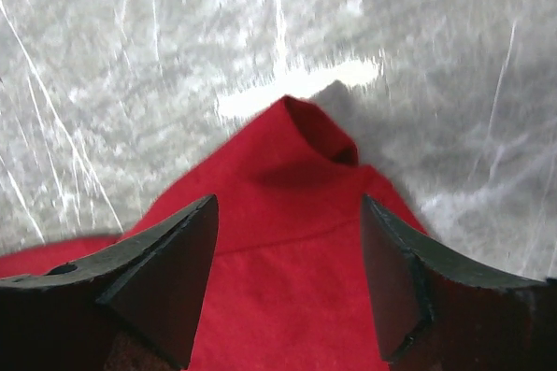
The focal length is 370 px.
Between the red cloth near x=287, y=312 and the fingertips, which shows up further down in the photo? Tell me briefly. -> In the photo, the red cloth near x=287, y=312 appears further down.
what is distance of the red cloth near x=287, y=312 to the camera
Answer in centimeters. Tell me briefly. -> I'd say 21.2 cm.
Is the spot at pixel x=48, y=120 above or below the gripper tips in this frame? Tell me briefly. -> The spot at pixel x=48, y=120 appears above the gripper tips in the frame.
